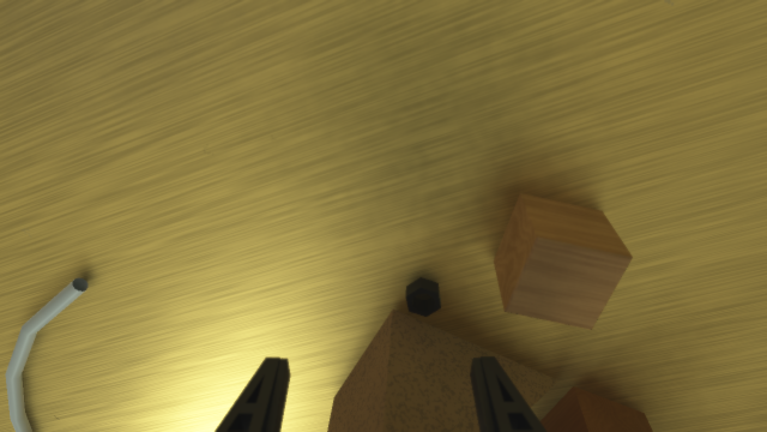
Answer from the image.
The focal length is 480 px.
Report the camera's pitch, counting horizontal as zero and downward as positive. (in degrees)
around 60 deg
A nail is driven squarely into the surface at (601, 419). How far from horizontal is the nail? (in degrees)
around 0 deg
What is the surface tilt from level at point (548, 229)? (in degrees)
around 90 deg
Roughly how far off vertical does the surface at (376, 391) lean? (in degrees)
around 0 deg
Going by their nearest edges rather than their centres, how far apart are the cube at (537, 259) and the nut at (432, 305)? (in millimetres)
around 23 millimeters
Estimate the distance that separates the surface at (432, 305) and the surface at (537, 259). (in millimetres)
around 56 millimeters
